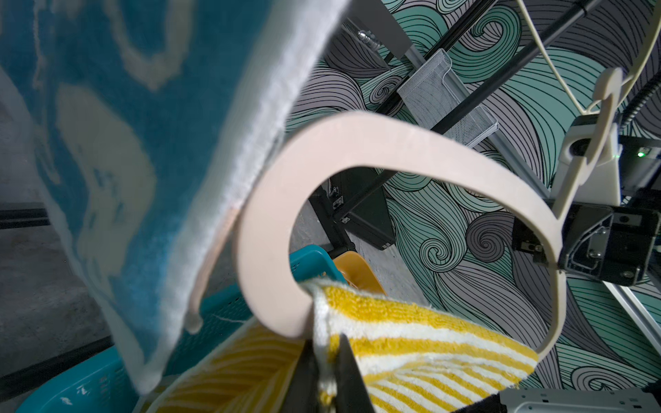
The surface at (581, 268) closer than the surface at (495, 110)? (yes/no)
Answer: Yes.
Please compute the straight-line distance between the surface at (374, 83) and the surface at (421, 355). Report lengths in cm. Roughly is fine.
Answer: 78
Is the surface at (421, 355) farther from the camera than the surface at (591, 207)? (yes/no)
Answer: No.
